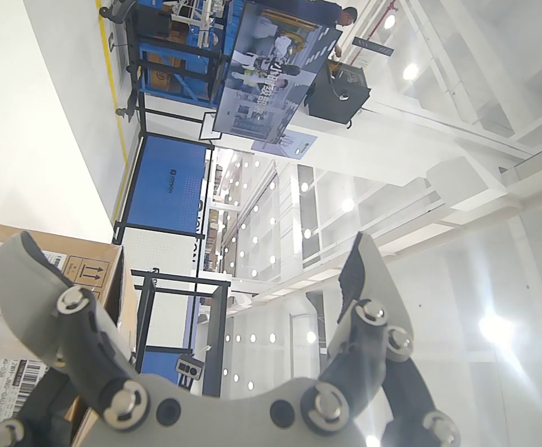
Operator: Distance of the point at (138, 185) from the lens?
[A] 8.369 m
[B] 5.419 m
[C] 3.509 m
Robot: C
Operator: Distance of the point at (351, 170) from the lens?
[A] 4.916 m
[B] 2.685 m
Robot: A
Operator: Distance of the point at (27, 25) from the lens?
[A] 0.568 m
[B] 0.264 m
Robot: B
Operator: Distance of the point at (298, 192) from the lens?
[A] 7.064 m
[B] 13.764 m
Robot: A
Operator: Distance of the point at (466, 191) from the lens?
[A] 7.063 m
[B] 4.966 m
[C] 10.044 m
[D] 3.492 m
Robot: B
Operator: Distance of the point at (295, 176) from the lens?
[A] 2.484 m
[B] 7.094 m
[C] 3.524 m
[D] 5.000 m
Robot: B
